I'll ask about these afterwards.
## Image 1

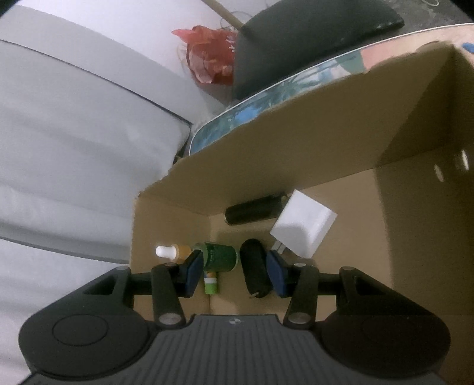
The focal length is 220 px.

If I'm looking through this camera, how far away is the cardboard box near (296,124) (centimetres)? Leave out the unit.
12.1
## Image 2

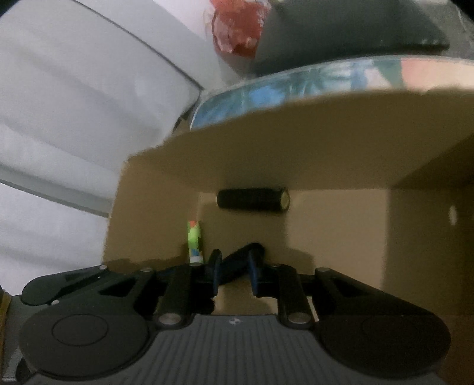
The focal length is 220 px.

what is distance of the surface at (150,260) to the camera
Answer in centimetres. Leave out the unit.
22.3
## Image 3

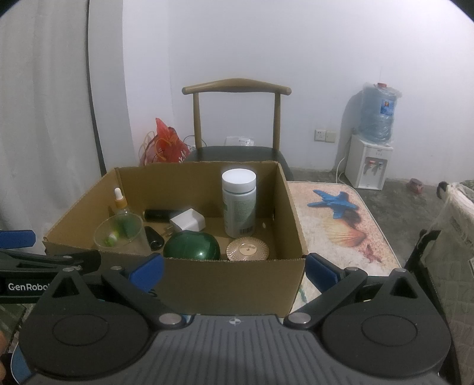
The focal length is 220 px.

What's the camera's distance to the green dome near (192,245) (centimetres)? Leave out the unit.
27.1
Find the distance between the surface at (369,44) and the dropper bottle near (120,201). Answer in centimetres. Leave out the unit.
172.2
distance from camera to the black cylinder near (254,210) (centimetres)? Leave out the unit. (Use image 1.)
22.2
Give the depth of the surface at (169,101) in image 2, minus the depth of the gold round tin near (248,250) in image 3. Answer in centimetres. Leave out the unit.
76.2
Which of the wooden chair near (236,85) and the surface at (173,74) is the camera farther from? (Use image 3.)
surface at (173,74)
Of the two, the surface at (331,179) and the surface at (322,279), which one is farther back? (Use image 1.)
surface at (331,179)
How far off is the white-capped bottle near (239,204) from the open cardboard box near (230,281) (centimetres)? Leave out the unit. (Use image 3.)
14.5
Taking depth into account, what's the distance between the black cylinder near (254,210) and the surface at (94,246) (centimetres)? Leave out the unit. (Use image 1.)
85.4
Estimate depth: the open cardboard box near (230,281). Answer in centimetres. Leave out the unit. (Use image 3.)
18.8
